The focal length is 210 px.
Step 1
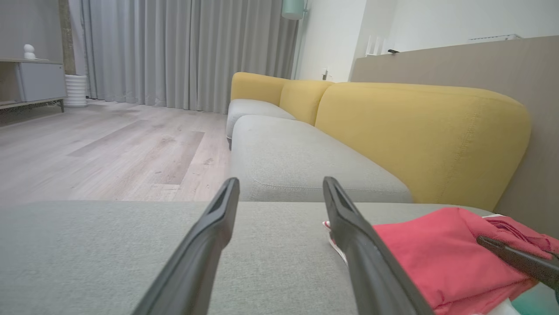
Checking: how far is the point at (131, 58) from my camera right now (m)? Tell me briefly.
Estimated at 2.94 m.

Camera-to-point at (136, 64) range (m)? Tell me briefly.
Around 2.96 m.

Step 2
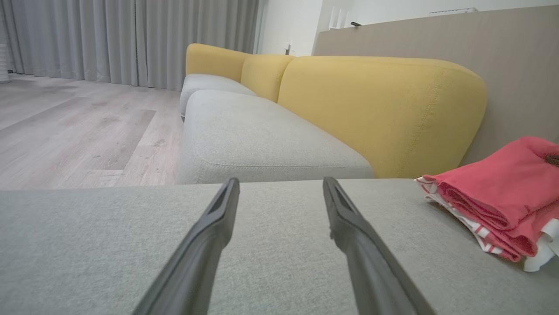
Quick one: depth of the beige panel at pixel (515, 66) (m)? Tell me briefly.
Approximately 0.63 m.

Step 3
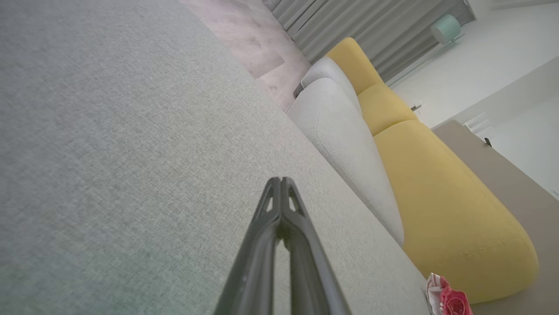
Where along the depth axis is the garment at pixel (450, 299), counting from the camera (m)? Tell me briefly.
Looks like 0.39 m.

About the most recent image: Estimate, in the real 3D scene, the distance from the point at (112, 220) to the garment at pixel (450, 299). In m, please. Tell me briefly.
Best guess: 0.55 m.

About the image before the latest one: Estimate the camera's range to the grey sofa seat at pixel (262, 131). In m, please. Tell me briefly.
Looks like 0.64 m.

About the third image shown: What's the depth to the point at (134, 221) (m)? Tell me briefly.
It's 0.12 m away.

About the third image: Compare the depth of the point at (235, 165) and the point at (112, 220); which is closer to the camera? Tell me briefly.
The point at (112, 220) is nearer the lens.

